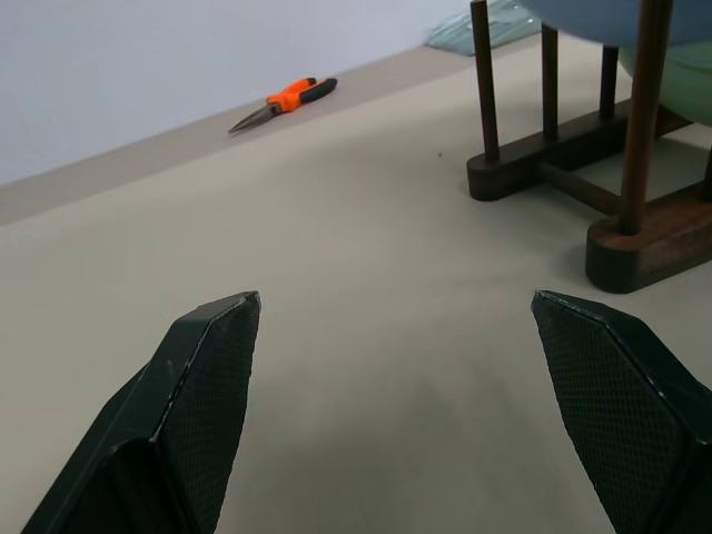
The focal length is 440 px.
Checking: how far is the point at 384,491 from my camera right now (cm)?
11 centimetres.
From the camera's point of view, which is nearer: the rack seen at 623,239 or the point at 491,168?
The rack seen at 623,239.
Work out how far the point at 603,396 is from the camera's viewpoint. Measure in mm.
75 millimetres.
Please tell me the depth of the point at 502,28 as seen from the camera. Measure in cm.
53 centimetres.
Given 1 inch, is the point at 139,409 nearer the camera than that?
No.
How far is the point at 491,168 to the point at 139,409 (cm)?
21 centimetres.
